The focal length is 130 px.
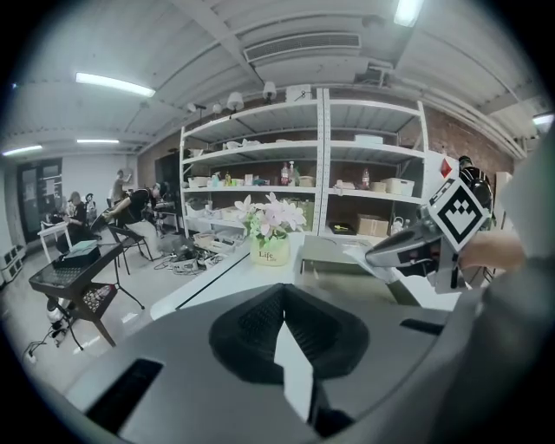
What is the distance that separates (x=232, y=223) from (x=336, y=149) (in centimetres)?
134.7

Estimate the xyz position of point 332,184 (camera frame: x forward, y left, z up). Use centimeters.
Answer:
(164.5, -70.8, 50.3)

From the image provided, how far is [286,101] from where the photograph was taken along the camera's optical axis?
1092mm

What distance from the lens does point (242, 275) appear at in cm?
31.9

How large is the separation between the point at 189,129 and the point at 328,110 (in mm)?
2967

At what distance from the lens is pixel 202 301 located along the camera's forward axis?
0.219 metres

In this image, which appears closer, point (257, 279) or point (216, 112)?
point (257, 279)

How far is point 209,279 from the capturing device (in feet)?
0.940

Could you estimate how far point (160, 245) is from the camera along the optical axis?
1.805m

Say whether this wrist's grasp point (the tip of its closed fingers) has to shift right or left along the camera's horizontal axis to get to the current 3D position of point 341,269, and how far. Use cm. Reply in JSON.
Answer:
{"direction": "right", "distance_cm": 14.9}

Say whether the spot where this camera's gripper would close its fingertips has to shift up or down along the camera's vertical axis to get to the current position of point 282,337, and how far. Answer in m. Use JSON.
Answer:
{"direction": "down", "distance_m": 0.134}

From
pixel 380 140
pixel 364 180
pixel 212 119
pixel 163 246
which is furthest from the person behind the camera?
pixel 212 119

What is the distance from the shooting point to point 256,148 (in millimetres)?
1224

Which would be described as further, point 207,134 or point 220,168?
point 220,168

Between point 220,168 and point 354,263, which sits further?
point 220,168

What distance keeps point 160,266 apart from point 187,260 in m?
0.553

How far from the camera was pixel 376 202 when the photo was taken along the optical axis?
4.881 feet

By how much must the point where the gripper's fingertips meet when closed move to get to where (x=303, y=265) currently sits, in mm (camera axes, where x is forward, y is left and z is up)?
(207, -53, -58)

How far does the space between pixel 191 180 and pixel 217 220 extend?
2.368 feet

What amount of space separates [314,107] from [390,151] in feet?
2.702

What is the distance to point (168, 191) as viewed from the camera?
218.3cm

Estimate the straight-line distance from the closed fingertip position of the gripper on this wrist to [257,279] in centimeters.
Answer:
22.5

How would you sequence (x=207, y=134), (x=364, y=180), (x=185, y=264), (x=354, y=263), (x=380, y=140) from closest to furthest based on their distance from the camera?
(x=354, y=263) < (x=380, y=140) < (x=364, y=180) < (x=185, y=264) < (x=207, y=134)

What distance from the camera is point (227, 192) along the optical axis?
217.0 cm

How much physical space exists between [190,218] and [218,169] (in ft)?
3.338

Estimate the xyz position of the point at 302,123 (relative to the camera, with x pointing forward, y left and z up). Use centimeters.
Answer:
(142.0, -28.7, 124.7)

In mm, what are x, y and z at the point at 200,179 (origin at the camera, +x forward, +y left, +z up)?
(1562, 1058, 576)
